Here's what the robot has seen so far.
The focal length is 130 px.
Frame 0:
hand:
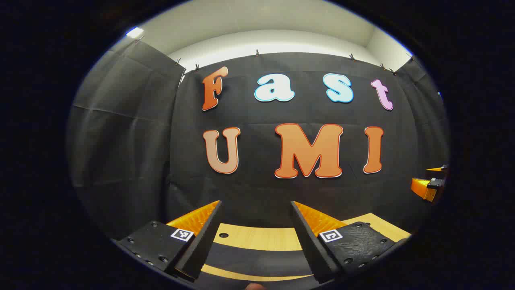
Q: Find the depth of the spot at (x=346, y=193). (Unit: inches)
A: 19.6 in.
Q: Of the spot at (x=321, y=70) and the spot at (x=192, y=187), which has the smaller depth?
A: The spot at (x=321, y=70).
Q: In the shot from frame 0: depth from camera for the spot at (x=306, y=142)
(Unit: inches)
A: 22.9 in.
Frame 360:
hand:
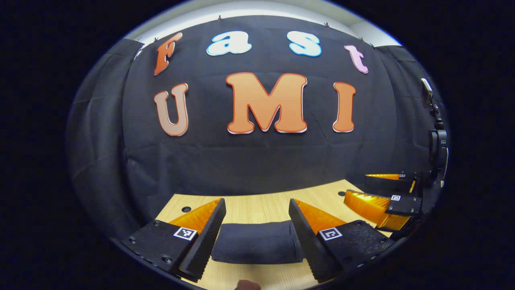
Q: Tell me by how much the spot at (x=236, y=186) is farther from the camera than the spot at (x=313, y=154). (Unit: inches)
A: 3.3 in.
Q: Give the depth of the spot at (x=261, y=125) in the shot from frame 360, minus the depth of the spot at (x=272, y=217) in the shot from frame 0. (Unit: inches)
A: -6.0 in.
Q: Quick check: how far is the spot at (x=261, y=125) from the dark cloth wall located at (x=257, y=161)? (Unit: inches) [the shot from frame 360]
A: 6.5 in.
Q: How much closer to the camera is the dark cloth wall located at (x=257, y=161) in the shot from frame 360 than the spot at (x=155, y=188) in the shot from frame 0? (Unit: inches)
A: 4.3 in.
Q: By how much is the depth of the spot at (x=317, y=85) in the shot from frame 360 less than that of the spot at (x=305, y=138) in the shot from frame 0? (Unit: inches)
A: 7.1 in.
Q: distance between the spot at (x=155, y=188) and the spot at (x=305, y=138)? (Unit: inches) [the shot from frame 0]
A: 39.0 in.
